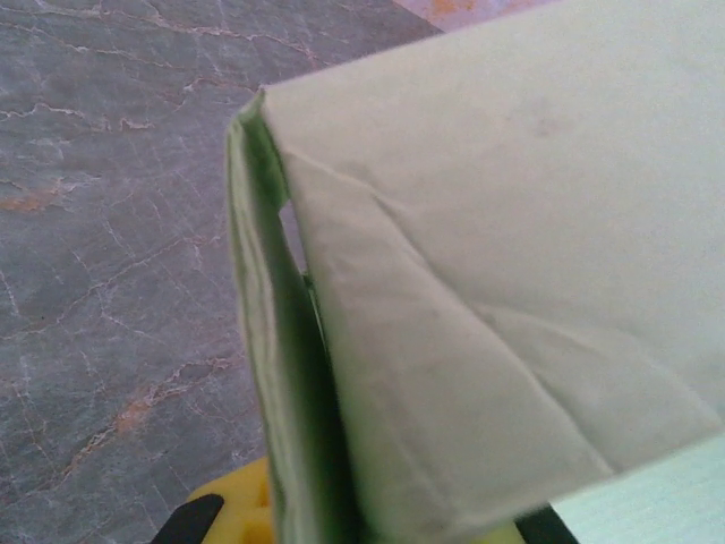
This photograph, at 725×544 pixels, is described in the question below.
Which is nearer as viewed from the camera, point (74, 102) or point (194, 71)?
point (74, 102)

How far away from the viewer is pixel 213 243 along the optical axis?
0.773 feet

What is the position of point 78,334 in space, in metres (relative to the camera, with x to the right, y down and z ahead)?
(-0.116, 0.026, 0.184)

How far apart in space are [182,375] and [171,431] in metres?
0.025

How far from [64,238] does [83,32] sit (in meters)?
0.111

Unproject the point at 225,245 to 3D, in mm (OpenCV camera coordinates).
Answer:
(-71, -15, 240)

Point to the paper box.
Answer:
(476, 283)

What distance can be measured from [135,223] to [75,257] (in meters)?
0.031

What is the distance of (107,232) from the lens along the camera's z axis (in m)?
0.203

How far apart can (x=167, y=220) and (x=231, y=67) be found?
116 mm

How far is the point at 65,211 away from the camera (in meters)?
0.194

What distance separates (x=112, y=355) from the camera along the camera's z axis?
0.625 ft

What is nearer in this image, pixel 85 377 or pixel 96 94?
pixel 85 377

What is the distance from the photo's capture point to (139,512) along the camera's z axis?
181 mm

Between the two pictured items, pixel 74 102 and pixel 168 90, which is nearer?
pixel 74 102

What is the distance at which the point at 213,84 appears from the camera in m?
0.265

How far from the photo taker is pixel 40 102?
19.9 cm

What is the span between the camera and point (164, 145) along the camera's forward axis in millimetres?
233
